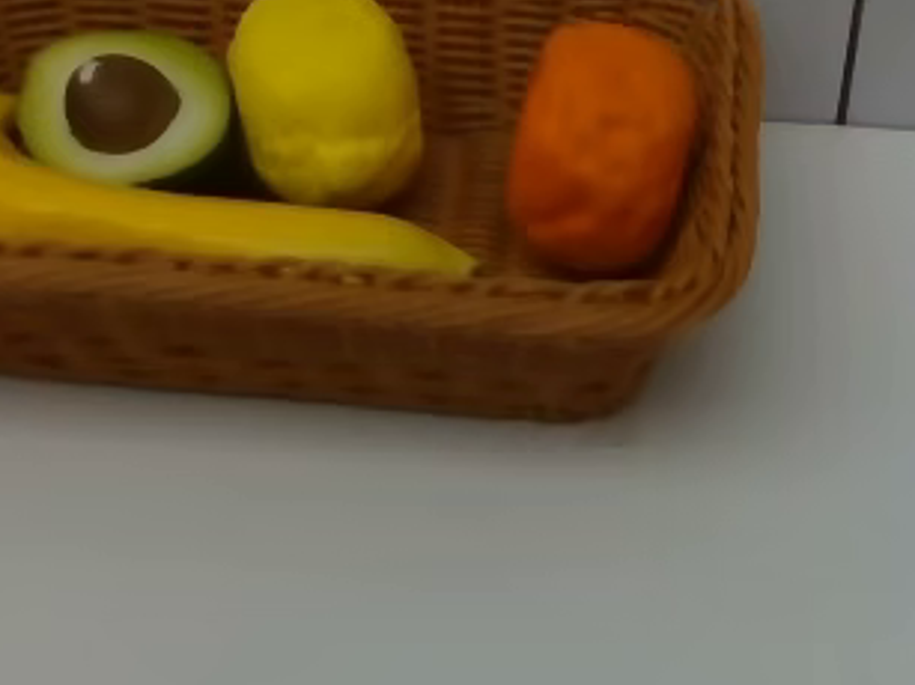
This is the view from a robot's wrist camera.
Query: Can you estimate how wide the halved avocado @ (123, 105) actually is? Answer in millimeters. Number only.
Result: 68
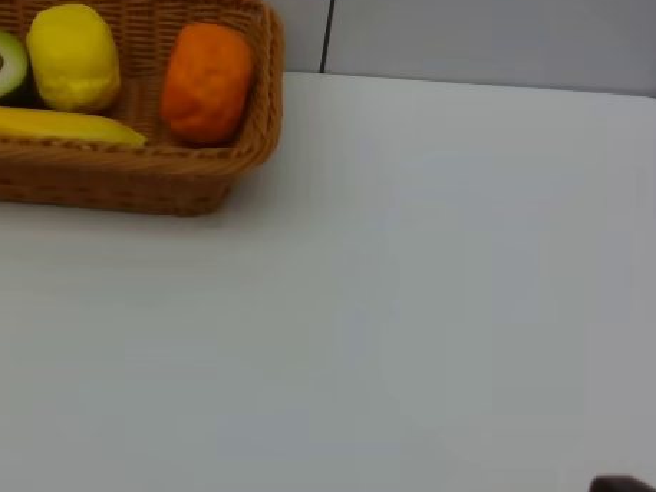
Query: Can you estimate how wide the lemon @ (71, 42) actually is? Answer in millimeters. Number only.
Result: 53
